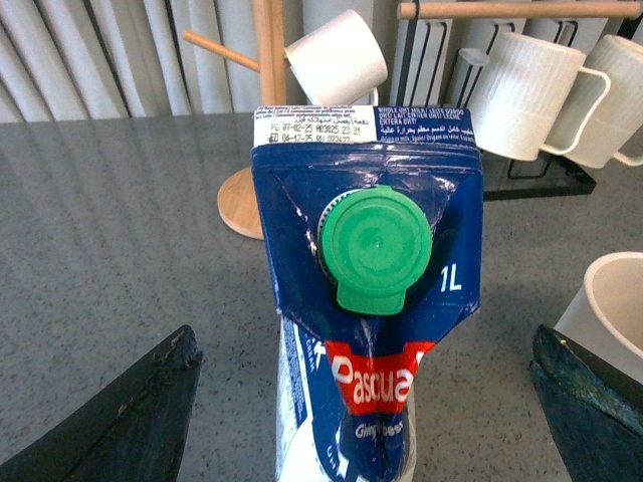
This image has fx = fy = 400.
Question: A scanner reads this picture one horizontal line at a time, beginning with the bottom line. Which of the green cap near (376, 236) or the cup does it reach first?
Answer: the green cap

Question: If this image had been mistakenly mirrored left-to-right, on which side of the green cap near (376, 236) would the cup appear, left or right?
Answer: left

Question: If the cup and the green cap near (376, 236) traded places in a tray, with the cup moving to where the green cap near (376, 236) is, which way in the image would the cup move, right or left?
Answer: left

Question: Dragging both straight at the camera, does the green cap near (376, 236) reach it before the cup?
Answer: yes

